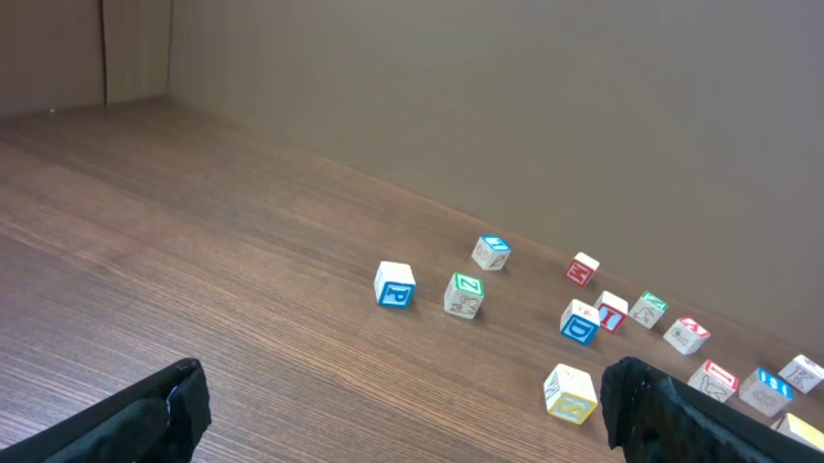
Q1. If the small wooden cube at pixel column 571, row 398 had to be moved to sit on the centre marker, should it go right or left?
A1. left

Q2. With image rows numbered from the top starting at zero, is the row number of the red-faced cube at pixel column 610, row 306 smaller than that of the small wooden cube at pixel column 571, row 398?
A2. yes

